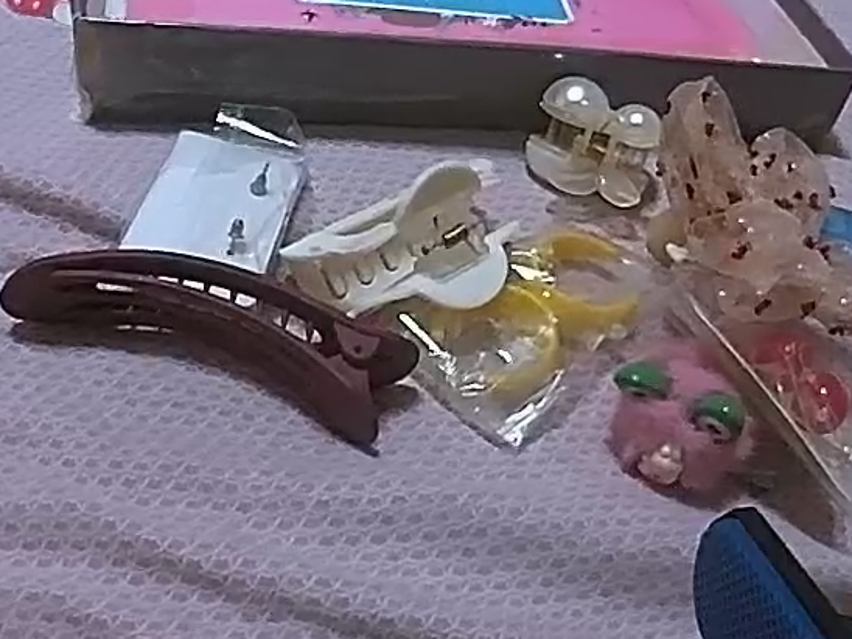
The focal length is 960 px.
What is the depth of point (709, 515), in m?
0.23
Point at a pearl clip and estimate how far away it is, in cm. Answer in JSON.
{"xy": [594, 145], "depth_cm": 30.6}
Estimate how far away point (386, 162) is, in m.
0.32
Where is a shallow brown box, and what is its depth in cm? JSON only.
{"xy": [143, 80], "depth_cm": 30.9}
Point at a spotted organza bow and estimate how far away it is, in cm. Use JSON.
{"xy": [765, 227], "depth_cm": 24.3}
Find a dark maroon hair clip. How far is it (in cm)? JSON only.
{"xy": [206, 331], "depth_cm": 25.5}
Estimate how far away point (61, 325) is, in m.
0.26
